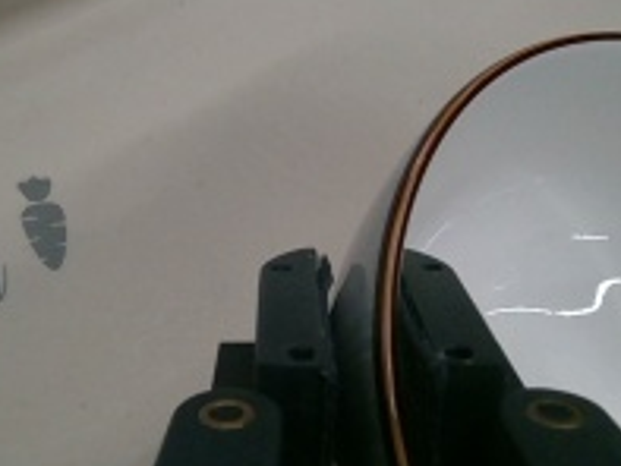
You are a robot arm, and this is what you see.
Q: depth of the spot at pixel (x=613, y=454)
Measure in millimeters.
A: approximately 63mm
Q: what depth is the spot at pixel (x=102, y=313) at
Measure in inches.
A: approximately 5.2in
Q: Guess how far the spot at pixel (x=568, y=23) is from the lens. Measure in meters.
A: approximately 0.217m
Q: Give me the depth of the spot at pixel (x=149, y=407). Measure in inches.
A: approximately 5.0in
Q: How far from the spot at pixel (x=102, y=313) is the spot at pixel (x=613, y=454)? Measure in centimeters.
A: approximately 9.7cm
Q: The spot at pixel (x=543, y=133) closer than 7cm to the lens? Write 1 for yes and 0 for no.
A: 0
